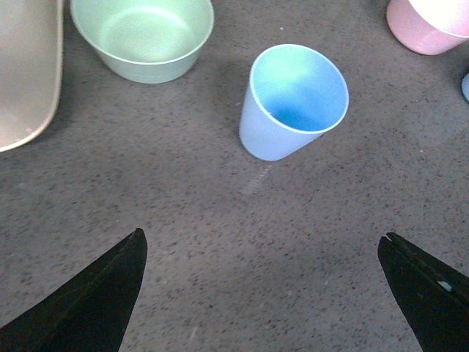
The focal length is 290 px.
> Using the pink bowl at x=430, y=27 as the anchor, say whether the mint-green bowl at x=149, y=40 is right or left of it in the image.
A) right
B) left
B) left
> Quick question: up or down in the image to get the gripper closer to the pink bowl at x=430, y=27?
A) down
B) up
B) up
